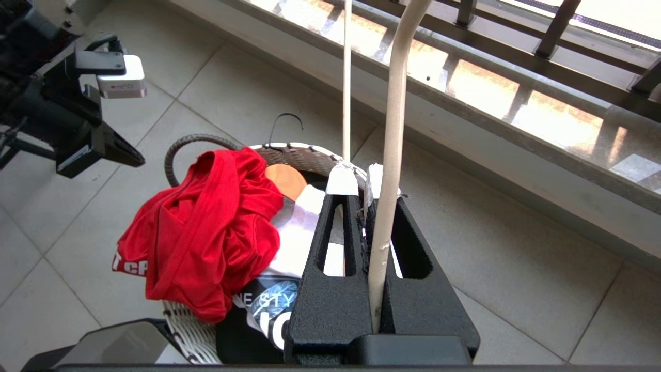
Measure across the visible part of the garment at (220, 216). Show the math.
Actual size ≈ 22.6 cm
Edge pixels: (151, 299), (265, 164)
Size in the image = √((265 − 151)² + (299 − 164)²) = 177 px
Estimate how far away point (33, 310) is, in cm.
93.4
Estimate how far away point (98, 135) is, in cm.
34.4
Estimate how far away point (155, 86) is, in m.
1.093
